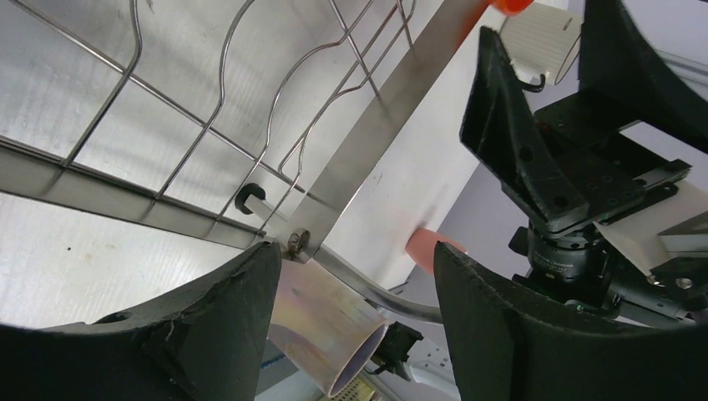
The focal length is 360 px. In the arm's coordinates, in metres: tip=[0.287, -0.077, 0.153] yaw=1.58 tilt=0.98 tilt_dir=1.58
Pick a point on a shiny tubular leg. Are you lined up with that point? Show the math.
Shiny tubular leg: pixel (361, 285)
Where the gripper would land, going straight down: (168, 141)
Gap right in the picture ≈ 0.017 m
Gap up in the picture ≈ -0.069 m
Picture right, in the arm's axes = (cos(yaw), sin(yaw)) = (cos(1.58), sin(1.58)) = (-0.009, 1.000)
Picture up, in the arm's axes = (-sin(yaw), cos(yaw)) = (-1.000, -0.009)
Move = gap right · picture right + gap up · picture up = 0.017 · (-0.009, 1.000) + (-0.069) · (-1.000, -0.009) = (0.069, 0.018) m
Target = tip + move = (0.287, -0.077) + (0.069, 0.018) = (0.356, -0.059) m
Length of the move = √(0.069² + 0.018²) = 0.071 m
Lined up (within 0.02 m)? 0.071 ≥ 0.02, so no
